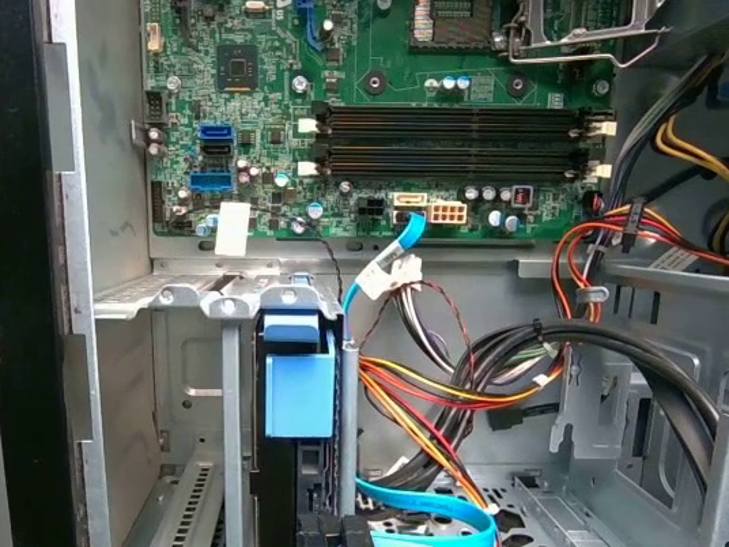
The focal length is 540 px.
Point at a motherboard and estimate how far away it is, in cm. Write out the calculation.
Pixel: (340, 116)
Edges: (146, 120), (611, 120)
Size in the image = 611 - 146 = 465 px
Real size ≈ 23.5 cm
Distance from the camera = focal length * real size / size in the image = 540 * 23.5 / 465 = 27.3 cm
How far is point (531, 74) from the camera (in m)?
0.276
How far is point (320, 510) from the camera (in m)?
0.179
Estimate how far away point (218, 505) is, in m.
0.272
